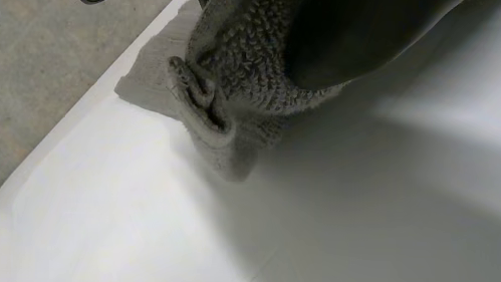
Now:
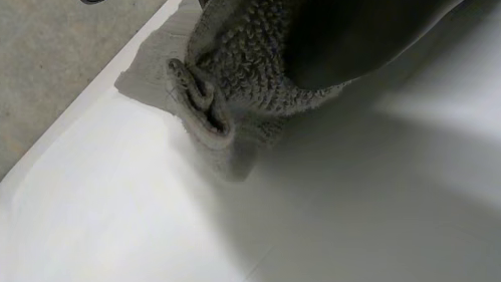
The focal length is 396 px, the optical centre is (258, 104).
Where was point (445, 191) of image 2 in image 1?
[442, 197]
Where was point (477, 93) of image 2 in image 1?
[474, 100]
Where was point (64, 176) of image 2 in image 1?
[65, 181]
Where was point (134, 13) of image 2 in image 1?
[134, 18]
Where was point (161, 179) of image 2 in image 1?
[161, 184]
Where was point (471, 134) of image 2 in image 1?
[468, 141]
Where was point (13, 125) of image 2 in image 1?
[14, 130]
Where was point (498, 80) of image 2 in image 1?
[494, 88]
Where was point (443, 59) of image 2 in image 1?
[440, 66]
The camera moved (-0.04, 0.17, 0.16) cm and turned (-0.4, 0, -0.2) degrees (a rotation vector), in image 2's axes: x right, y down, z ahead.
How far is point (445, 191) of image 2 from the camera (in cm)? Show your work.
Match in image 1: (442, 197)
Lens distortion: small
Corrected for the turn = (442, 197) rotated by (0.4, 0, 0.2) degrees = (441, 195)
Disparity in x = 441 − 445 = -4 px, too small to triangulate
Estimated depth ≈ 11.9 cm
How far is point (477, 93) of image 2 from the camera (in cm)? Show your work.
Match in image 1: (474, 100)
Lens distortion: small
Corrected for the turn = (474, 100) rotated by (0.4, 0, 0.2) degrees = (474, 98)
Disparity in y = 98 − 93 = 5 px, too small to triangulate
Estimated depth ≈ 13.4 cm
